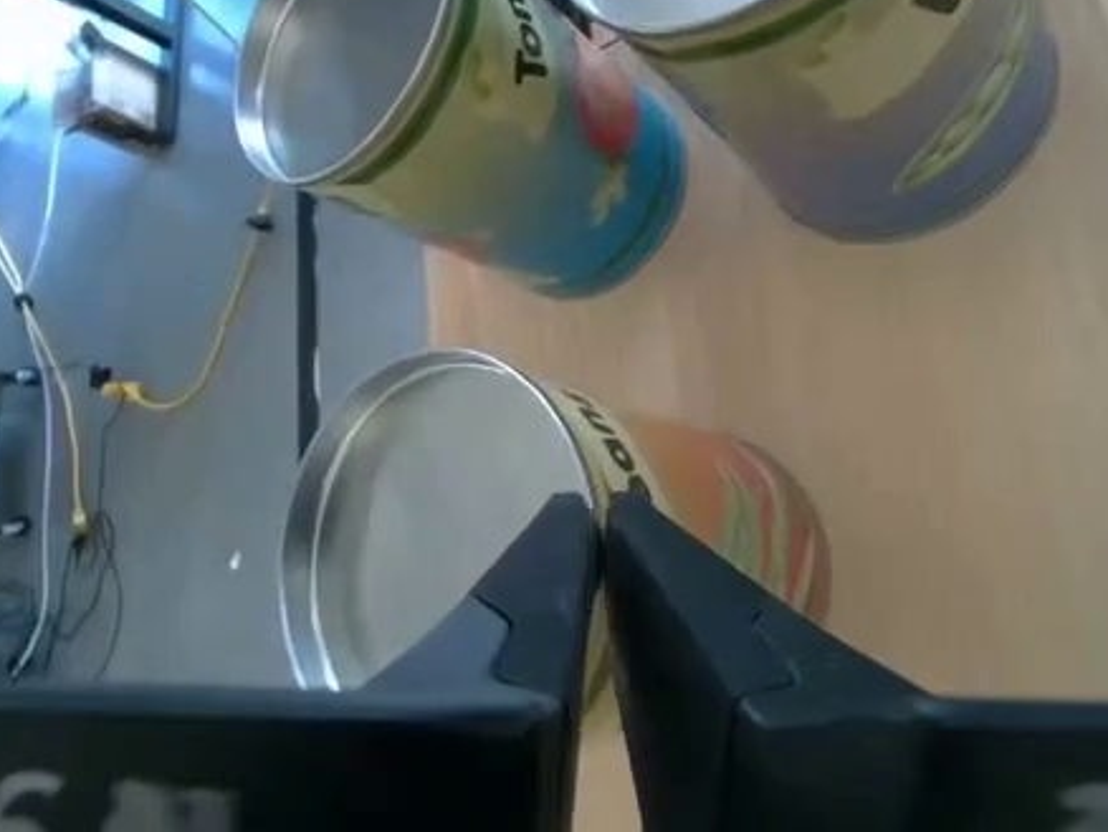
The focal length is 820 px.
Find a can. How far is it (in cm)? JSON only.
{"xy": [433, 107], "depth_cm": 15.4}
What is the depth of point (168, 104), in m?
2.544
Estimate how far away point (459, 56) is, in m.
0.152
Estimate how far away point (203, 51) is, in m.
2.492
